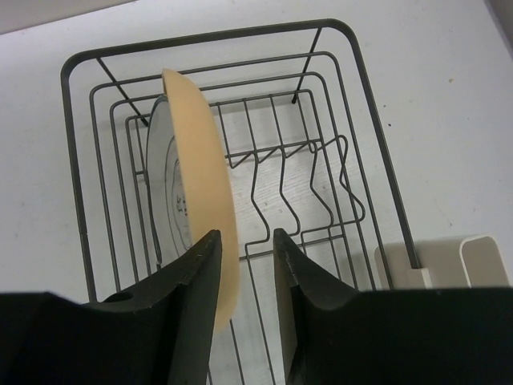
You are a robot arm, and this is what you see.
fingertip plane to the white cutlery holder seen at 457,261 - 22 mm
left or right the rack seen at 200,37 - Left
side offset the tan plate seen at 200,176 - 21 mm to the left
